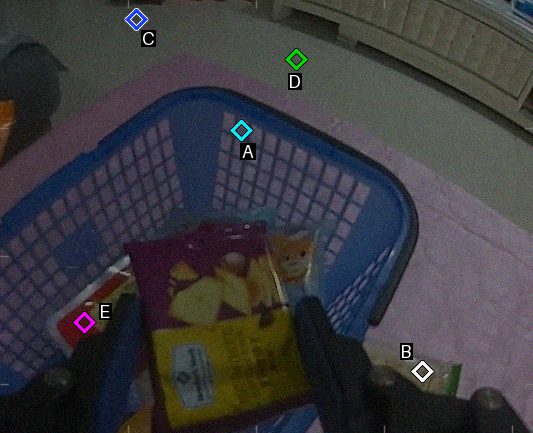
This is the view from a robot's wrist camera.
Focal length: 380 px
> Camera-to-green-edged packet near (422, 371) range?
0.254 m
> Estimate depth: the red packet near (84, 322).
0.224 m
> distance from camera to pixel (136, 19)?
1.431 m
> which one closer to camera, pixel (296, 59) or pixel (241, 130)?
Pixel (241, 130)
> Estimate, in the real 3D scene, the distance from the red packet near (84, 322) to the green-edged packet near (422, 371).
0.246 m
